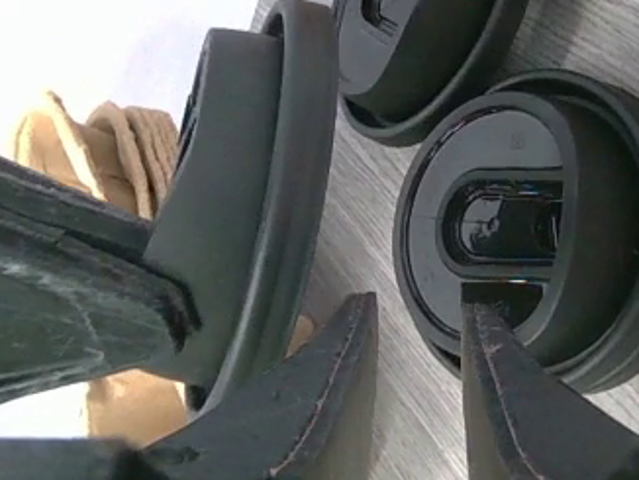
Determine whether the spot at pixel (414, 290) is located at a distance greater than 0.13 meters from the camera. (yes/no)
Yes
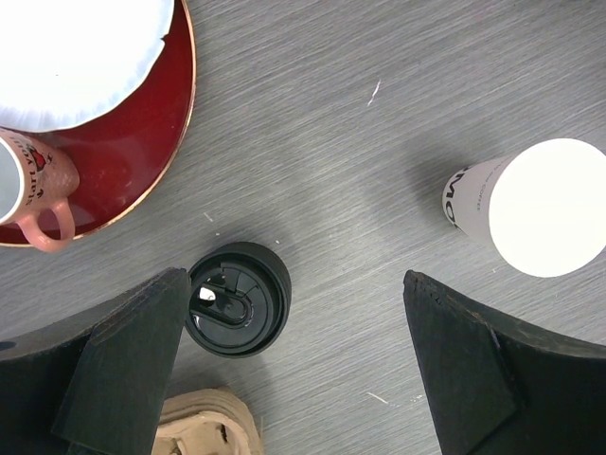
Determine whether the spot at pixel (352, 179) is located at a distance greater than 0.24 meters from the camera. (yes/no)
Yes
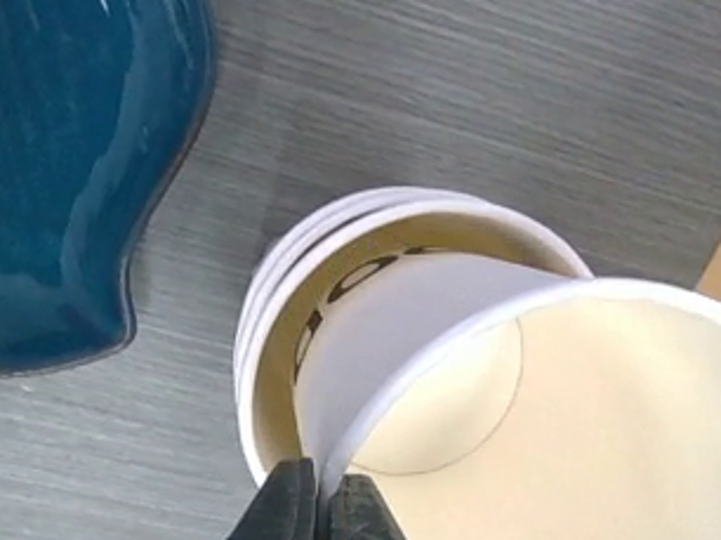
Determine whether the spot at pixel (5, 439) is located at a distance greater than 0.17 meters from the camera. (yes/no)
Yes
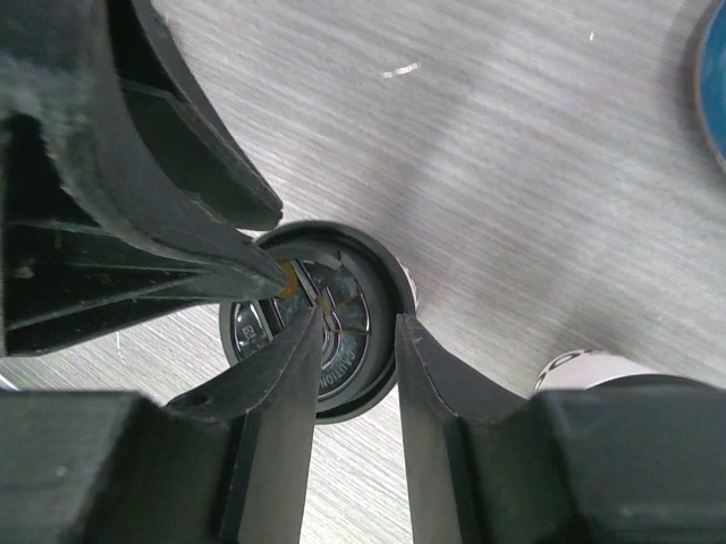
Determine whether the spot at pixel (702, 73) is located at a distance greater than 0.3 meters from the camera. (yes/no)
No
